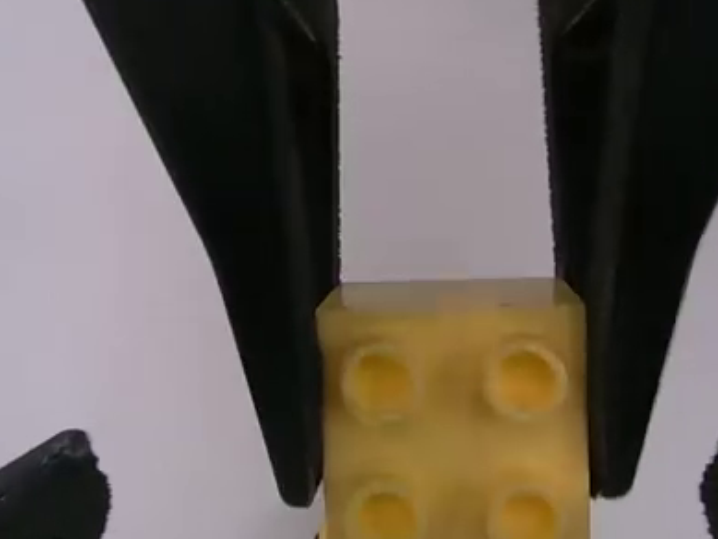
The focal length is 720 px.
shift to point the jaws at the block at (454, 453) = Right 0.6 cm and up 1.1 cm
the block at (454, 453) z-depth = 8.3 cm
